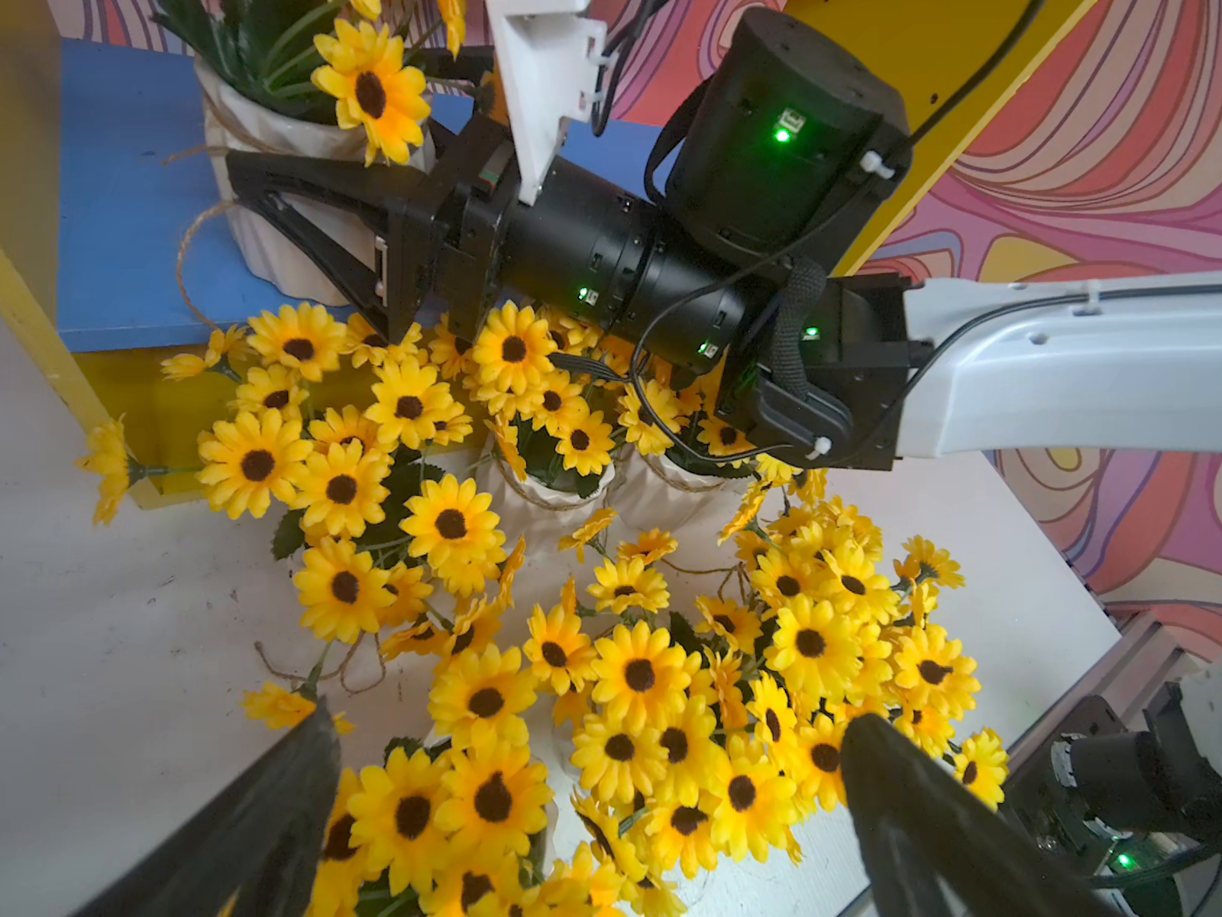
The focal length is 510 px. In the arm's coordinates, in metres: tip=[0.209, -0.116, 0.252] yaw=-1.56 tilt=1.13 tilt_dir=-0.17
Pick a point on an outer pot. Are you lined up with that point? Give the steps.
Outer pot: pixel (240, 125)
Going straight down, the gripper lands at: (490, 785)
Error right in the image ≈ -0.126 m
Error up in the image ≈ 0.185 m
Image right, in the arm's axes = (cos(yaw), sin(yaw)) = (cos(-1.56), sin(-1.56)) = (0.011, -1.000)
Image up, in the arm's axes = (-sin(yaw), cos(yaw)) = (1.000, 0.011)
Move = error right × image right + error up × image up = -0.126 × (0.011, -1.000) + 0.185 × (1.000, 0.011) = (0.184, 0.128) m
Goal = tip + move = (0.209, -0.116) + (0.184, 0.128) = (0.393, 0.012) m
Distance to move = √(0.184² + 0.128²) = 0.224 m
Lined up (within 0.02 m)? 0.224 ≥ 0.02, so no
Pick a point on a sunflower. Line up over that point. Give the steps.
Sunflower: pixel (256, 453)
Going straight down, the gripper lands at: (490, 785)
Error right in the image ≈ -0.098 m
Error up in the image ≈ 0.094 m
Image right, in the arm's axes = (cos(yaw), sin(yaw)) = (cos(-1.56), sin(-1.56)) = (0.011, -1.000)
Image up, in the arm's axes = (-sin(yaw), cos(yaw)) = (1.000, 0.011)
Move = error right × image right + error up × image up = -0.098 × (0.011, -1.000) + 0.094 × (1.000, 0.011) = (0.093, 0.099) m
Goal = tip + move = (0.209, -0.116) + (0.093, 0.099) = (0.302, -0.017) m
Distance to move = √(0.093² + 0.099²) = 0.136 m
Already lined up (within 0.02 m)? 0.136 ≥ 0.02, so no
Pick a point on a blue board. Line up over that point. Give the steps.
Blue board: pixel (134, 202)
Going straight down, the gripper lands at: (490, 785)
Error right in the image ≈ -0.190 m
Error up in the image ≈ 0.212 m
Image right, in the arm's axes = (cos(yaw), sin(yaw)) = (cos(-1.56), sin(-1.56)) = (0.011, -1.000)
Image up, in the arm's axes = (-sin(yaw), cos(yaw)) = (1.000, 0.011)
Move = error right × image right + error up × image up = -0.190 × (0.011, -1.000) + 0.212 × (1.000, 0.011) = (0.210, 0.192) m
Goal = tip + move = (0.209, -0.116) + (0.210, 0.192) = (0.419, 0.076) m
Distance to move = √(0.210² + 0.192²) = 0.285 m
Already lined up (within 0.02 m)? 0.285 ≥ 0.02, so no
